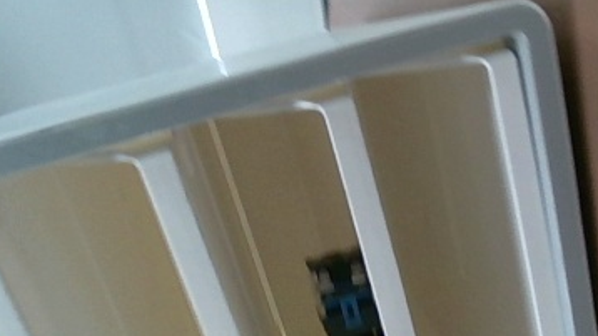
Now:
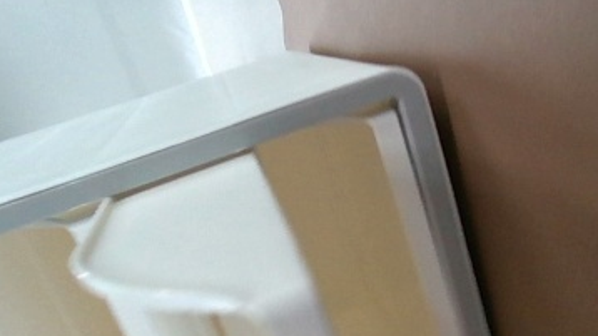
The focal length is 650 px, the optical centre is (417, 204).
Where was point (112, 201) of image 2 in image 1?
[184, 133]
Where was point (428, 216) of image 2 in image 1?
[540, 178]
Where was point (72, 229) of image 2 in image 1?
[136, 162]
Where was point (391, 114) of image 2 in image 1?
[508, 55]
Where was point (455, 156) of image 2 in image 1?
[576, 109]
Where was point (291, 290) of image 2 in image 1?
moved
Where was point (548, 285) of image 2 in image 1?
out of view
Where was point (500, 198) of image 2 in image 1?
out of view
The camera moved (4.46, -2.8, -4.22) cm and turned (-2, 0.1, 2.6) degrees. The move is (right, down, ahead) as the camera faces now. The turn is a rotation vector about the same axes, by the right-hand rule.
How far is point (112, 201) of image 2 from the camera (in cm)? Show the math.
Match in image 1: (184, 133)
Lens distortion: small
With the camera's turn undone = (184, 133) rotated by (2, -0.1, -2.6) degrees = (178, 121)
Shift in y = 121 - 201 = -80 px
Pixels from centre = 121 - 204 = -83 px
Depth = (focal length * move down - pixels from centre * move ahead) / shift = (650 * (-2.8) - (-83) * (-4.22)) / (-80) = (-1820 - 350.26) / (-80) = -2170.26 / (-80) = 27.1 cm
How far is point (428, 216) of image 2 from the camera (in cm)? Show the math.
Match in image 1: (540, 178)
Lens distortion: small
With the camera's turn undone = (540, 178) rotated by (2, -0.1, -2.6) degrees = (537, 150)
Shift in x = 537 - 428 = 109 px
Pixels from centre = 537 - 417 = 120 px
Depth = (focal length * move right - pixels from centre * move ahead) / shift = (650 * 4.46 - 120 * (-4.22)) / 109 = (2899 - (-506.4)) / 109 = 3405.4 / 109 = 31.2 cm
